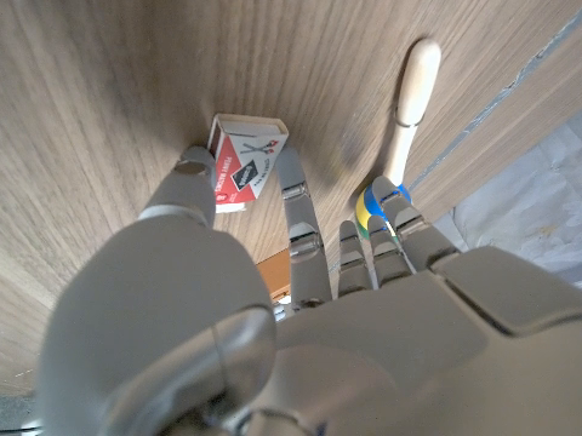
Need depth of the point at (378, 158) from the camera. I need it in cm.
Depth: 22.8 centimeters.
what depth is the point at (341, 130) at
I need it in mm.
It's roughly 176 millimeters from the lens.
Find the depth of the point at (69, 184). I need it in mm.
I'd say 130 millimeters.
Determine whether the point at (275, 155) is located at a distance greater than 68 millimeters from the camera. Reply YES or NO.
YES
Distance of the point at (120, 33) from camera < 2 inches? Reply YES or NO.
NO
